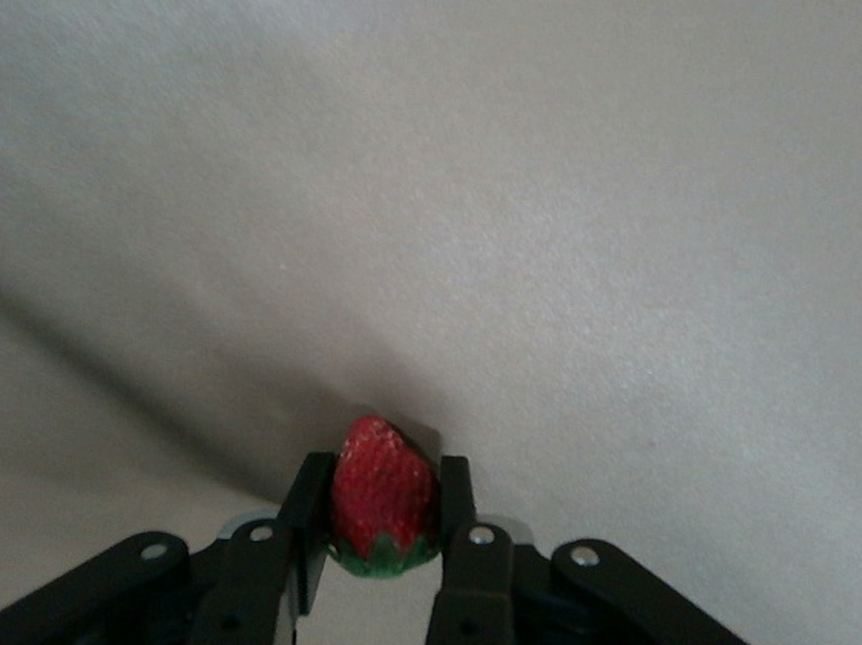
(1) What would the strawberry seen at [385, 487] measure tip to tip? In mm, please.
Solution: My estimate is 36 mm.
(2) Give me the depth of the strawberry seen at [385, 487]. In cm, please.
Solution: Around 13.8 cm.
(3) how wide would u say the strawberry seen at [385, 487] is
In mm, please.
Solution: About 25 mm across.
